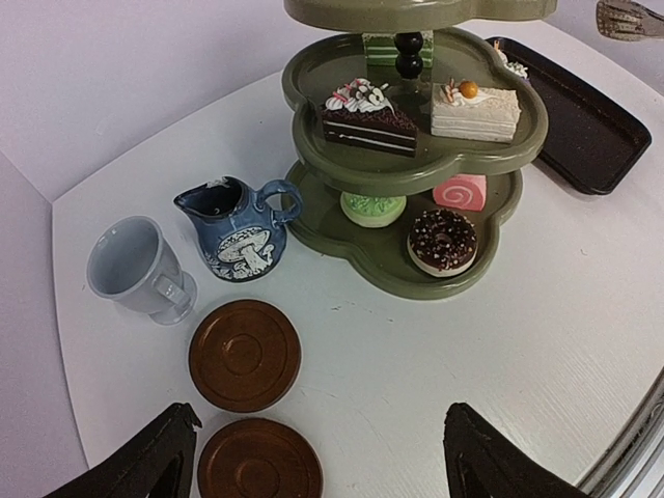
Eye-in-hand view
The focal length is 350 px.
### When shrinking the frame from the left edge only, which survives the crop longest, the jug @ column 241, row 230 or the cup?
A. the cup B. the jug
B

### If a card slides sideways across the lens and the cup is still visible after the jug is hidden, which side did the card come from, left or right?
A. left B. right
B

